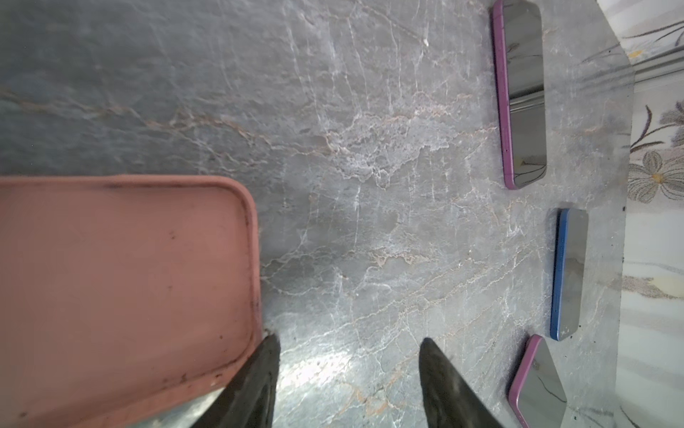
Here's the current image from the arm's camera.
Determine whether point (286, 251) or the pink case at pixel (122, 282) is closer to the camera. Answer in JSON.
Answer:
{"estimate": "pink case at pixel (122, 282)"}
Quick one: depth of point (159, 290)? Give it in millimeters. Answer in JSON.
Answer:
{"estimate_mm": 84}
Along the viewing direction, how far away is point (124, 331)? Give it in millimeters. Answer in JSON.
Answer:
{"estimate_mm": 80}
Between point (159, 290) and the pink case at pixel (122, 282), how far is it? Give it in millimeters. Answer in JSON.
Answer:
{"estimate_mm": 11}
So how far away from us is point (182, 173) in this picture? Give it in millimeters. Answer in JSON.
Answer:
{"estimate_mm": 89}
